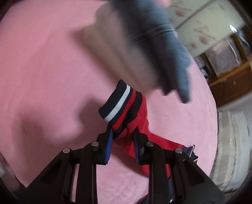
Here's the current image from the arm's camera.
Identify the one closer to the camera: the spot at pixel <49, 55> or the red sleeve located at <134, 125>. the red sleeve located at <134, 125>
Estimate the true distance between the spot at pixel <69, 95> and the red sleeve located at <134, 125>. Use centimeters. approximately 13.2 cm
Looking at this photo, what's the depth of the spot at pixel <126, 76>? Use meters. approximately 0.235 m
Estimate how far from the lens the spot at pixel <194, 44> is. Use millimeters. approximately 1646 mm
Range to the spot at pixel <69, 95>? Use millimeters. approximately 163 mm
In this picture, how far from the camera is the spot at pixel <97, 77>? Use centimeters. approximately 20.4 cm
